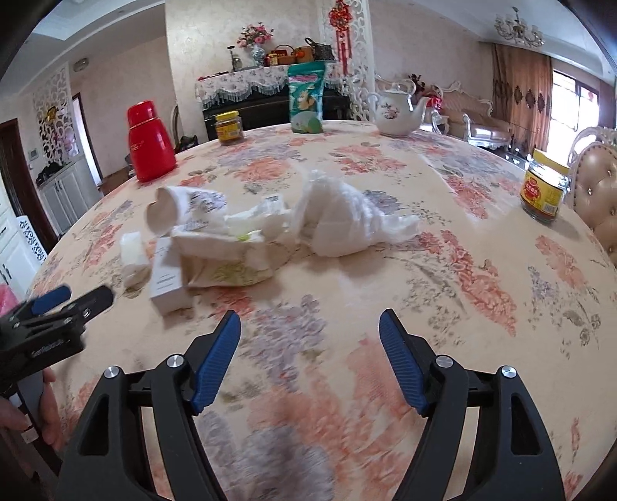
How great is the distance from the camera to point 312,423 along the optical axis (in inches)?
4.64

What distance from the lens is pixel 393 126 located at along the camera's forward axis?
1.883ft

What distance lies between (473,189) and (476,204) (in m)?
0.06

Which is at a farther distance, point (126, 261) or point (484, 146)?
point (484, 146)

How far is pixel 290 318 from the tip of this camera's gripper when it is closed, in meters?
0.06

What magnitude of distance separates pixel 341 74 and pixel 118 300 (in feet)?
9.26

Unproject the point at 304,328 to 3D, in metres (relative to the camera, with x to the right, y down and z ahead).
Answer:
(-0.005, 0.056, 0.174)

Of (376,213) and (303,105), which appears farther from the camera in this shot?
(303,105)

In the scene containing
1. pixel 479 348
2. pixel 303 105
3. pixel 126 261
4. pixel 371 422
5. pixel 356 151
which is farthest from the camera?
pixel 303 105

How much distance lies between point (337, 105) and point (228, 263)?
265.5cm

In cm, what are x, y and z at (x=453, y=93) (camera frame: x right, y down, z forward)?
(253.9, -286.3, 291.9)

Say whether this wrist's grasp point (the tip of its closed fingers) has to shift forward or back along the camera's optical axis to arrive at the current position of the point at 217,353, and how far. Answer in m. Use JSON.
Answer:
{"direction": "back", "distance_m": 0.045}

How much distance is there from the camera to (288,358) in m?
0.15

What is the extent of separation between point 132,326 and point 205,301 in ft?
0.28

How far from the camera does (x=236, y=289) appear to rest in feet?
0.69

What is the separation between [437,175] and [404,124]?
286mm

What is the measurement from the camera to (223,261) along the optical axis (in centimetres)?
20.5

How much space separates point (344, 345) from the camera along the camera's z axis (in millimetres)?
159

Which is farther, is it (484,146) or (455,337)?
(484,146)

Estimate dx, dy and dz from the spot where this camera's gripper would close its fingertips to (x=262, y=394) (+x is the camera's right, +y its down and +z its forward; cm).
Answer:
(-3.2, 5.5, 0.6)

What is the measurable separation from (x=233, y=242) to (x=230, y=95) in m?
2.39

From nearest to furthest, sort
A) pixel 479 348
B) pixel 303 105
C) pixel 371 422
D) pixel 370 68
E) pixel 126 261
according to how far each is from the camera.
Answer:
pixel 371 422 → pixel 479 348 → pixel 126 261 → pixel 303 105 → pixel 370 68

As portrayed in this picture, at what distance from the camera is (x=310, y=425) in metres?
0.12

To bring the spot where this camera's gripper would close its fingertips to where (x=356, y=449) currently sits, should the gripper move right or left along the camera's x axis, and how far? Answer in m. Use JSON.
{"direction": "right", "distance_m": 0.026}

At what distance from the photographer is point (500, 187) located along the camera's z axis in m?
0.35

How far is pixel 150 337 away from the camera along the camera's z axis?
6.67 inches

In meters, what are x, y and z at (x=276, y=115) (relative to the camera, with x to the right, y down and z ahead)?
(-0.338, -1.378, 2.059)
